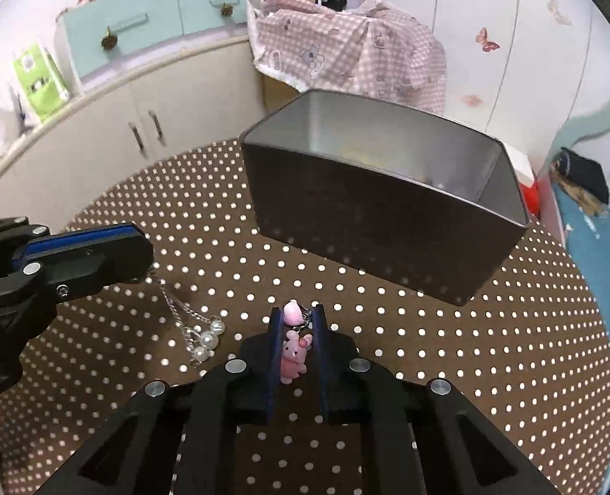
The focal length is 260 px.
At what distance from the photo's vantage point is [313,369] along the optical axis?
0.12m

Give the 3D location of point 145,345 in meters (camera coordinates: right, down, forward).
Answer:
(-0.089, 0.055, 0.119)

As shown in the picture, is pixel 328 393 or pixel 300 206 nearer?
pixel 328 393

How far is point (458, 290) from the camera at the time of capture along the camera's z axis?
0.12 m

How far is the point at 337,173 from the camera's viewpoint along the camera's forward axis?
107 millimetres

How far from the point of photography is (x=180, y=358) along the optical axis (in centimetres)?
11.6

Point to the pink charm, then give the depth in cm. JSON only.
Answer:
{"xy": [294, 355], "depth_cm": 11.4}

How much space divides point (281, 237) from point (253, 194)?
0.03m

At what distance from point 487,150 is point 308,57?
0.73 m

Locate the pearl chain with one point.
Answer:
(199, 328)

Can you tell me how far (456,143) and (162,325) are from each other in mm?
220

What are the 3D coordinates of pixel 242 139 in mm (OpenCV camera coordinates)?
(-30, -53, 117)

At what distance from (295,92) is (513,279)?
35.31 inches

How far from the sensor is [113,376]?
10.5 centimetres

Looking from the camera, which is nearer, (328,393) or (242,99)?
(328,393)

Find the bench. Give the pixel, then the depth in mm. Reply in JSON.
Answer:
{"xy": [469, 353], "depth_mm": 114}

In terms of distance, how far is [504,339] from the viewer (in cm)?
11.6

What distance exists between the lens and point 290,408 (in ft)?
0.34

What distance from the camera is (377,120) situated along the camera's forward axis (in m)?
0.17
